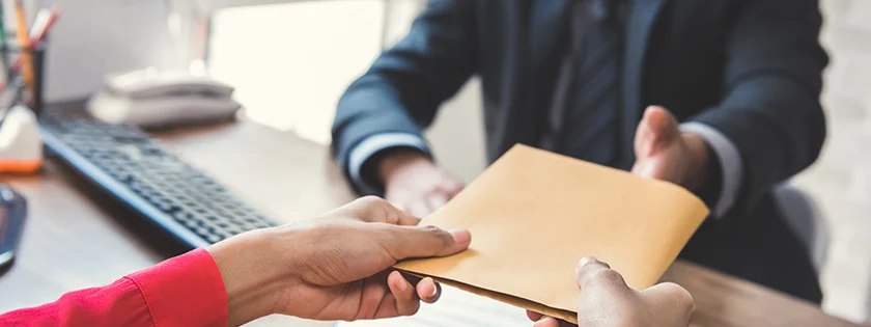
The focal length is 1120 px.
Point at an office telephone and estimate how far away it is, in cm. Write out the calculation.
Pixel: (162, 99)
Opposite edges: (88, 102), (236, 102)
Size in pixels = 236 − 88 = 148 px
Real size ≈ 22.3 cm
Distance = focal length × real size / size in pixels = 1120 × 22.3 / 148 = 168.8 cm
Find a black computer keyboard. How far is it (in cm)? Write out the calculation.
Pixel: (150, 179)
Opposite edges: (40, 120), (267, 226)
Size in pixels = √((267 − 40)² + (226 − 120)²) = 251 px
Real size ≈ 30.2 cm
Distance = focal length × real size / size in pixels = 1120 × 30.2 / 251 = 134.8 cm
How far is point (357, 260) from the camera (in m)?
1.083
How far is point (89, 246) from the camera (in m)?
1.238
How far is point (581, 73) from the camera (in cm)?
167.9
